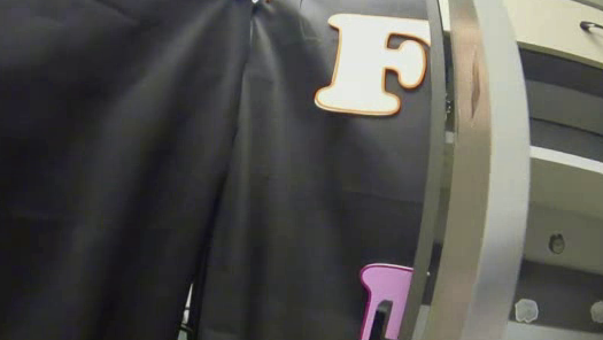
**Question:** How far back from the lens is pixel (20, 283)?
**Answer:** 34.3 centimeters

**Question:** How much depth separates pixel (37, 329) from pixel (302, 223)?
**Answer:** 40.1 centimeters

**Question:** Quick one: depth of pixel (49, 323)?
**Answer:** 36.6 centimeters

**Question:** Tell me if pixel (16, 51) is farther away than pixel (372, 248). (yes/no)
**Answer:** no

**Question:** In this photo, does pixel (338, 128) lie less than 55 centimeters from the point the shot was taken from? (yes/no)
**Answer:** no

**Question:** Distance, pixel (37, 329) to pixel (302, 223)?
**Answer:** 54.1 centimeters

